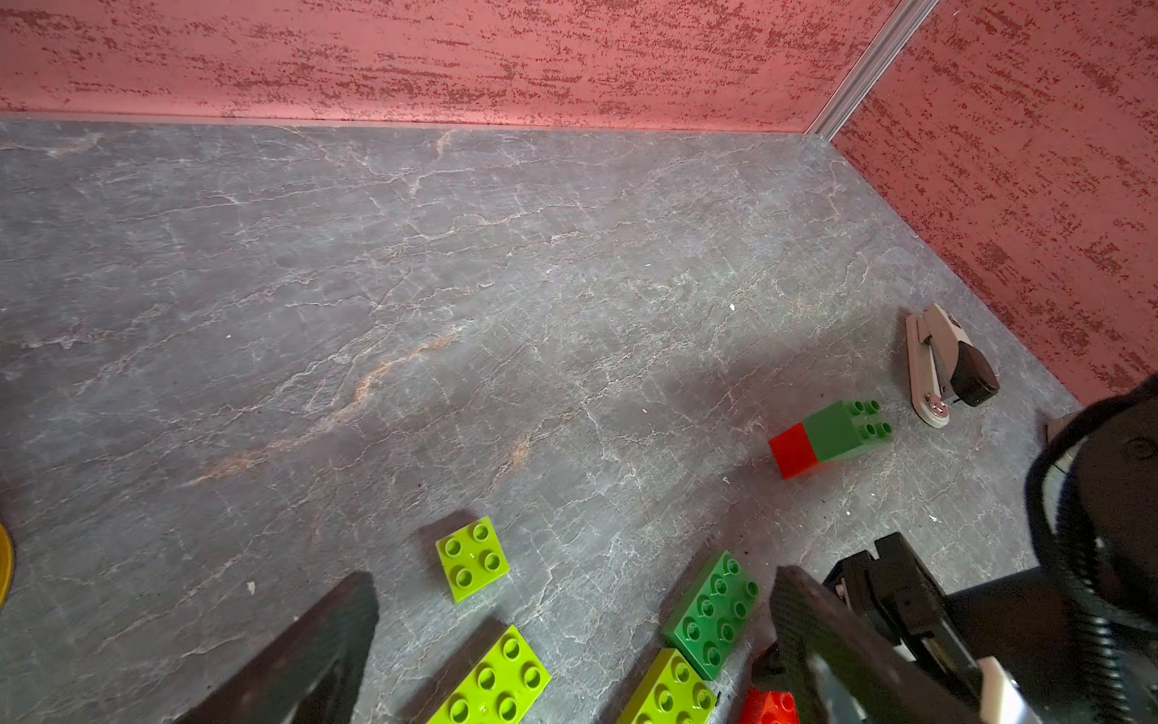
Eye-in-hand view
(1) Does a leftward nudge carry the stapler toward the centre or away from the centre of the image?
a. away from the centre
b. toward the centre
Solution: b. toward the centre
(2) Which direction, left or right in the image, do you nudge the stapler to move it nearer the dark green oblong lego brick at (x=713, y=609)?
a. right
b. left
Solution: b. left
(3) With +z pointing forward from the camera, does the stapler have the lesser z coordinate compared with the dark green oblong lego brick at (x=713, y=609)?
a. no
b. yes
Solution: a. no
(4) Pulled directly away from the camera, would the stapler lead the way ahead of the dark green oblong lego brick at (x=713, y=609)?
a. yes
b. no
Solution: a. yes
